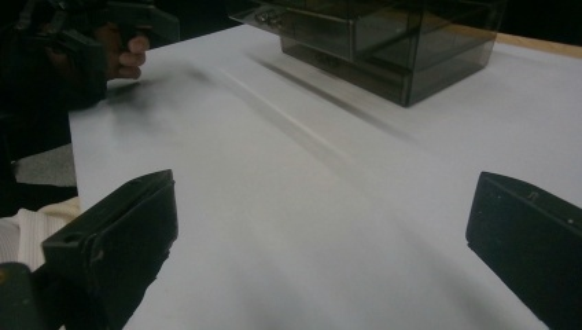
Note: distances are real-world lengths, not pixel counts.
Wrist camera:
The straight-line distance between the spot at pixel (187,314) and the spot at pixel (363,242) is 108 mm.
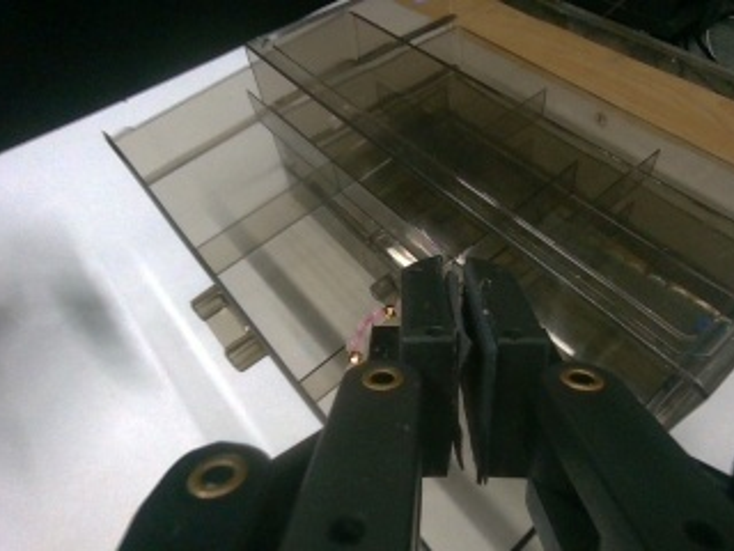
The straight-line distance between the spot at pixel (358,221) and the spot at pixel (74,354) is 171 mm.
